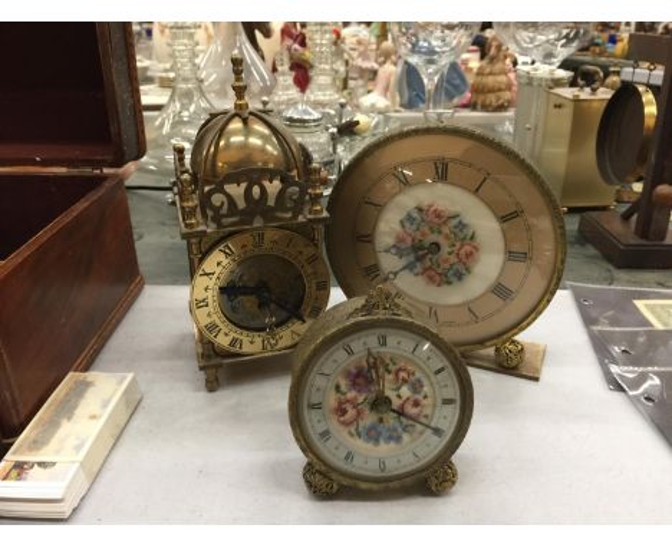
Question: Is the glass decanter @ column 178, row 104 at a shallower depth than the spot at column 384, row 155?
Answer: no

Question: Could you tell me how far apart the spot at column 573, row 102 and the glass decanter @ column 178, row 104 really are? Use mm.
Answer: 335

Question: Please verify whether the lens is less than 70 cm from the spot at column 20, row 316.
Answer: yes

